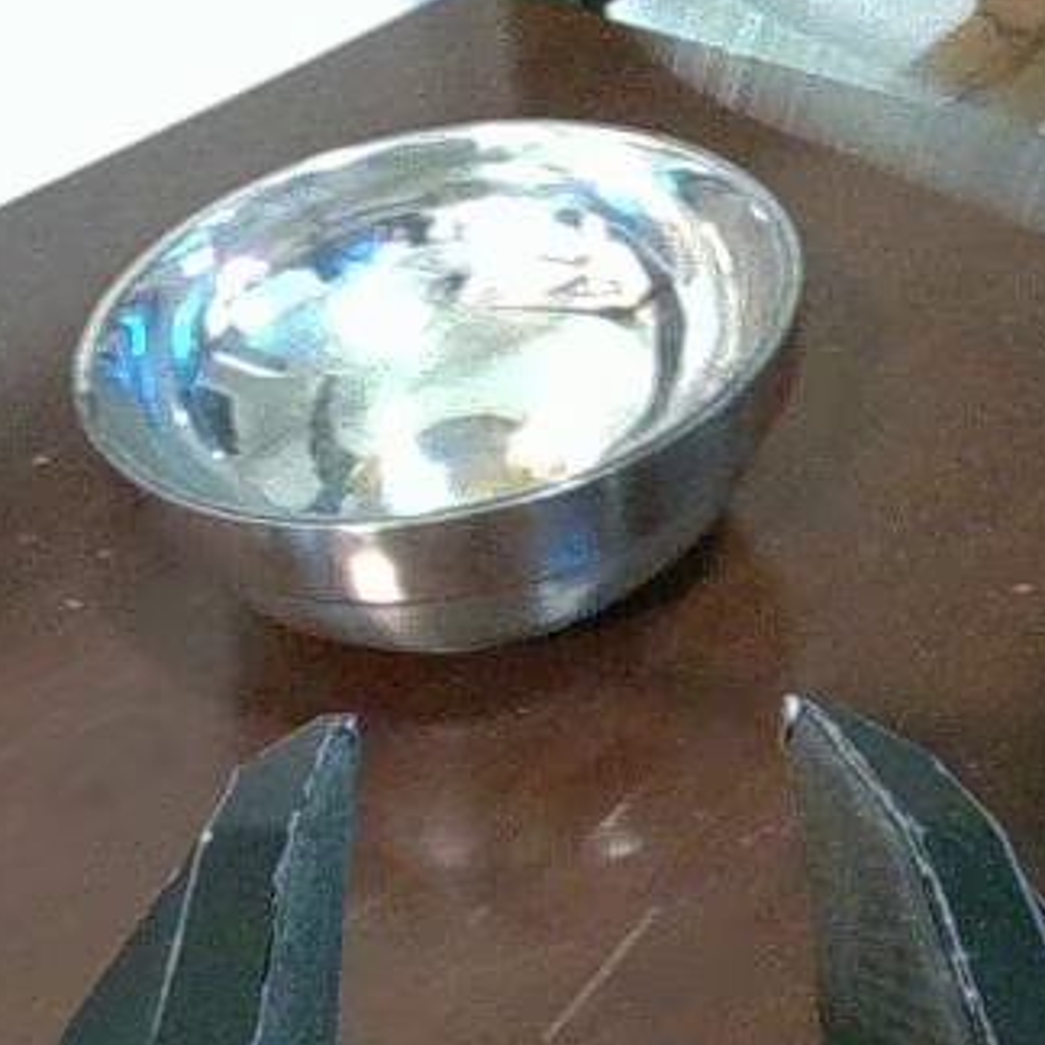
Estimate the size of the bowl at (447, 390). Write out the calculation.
Actual size: about 14.7 cm
Edges: (107, 463), (795, 316)
Size in pixels = sqrt((795 - 107)^2 + (463 - 316)^2) = 704 px
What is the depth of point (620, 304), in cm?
32.7
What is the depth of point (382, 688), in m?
0.293
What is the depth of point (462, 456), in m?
0.323
